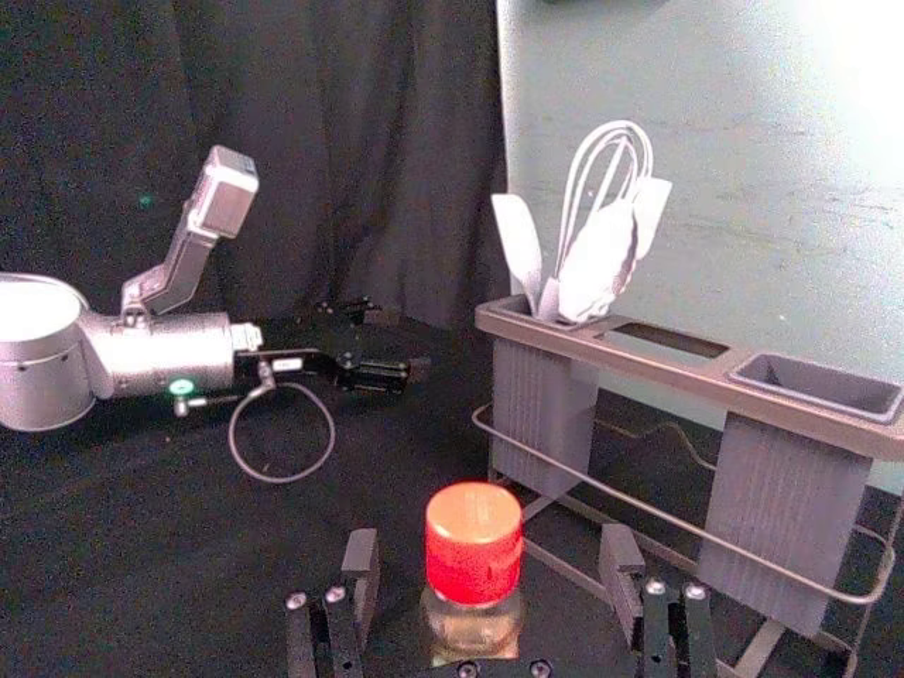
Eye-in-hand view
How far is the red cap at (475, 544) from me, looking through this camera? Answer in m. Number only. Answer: 0.159
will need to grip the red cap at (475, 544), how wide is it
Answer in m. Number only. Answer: 0.029
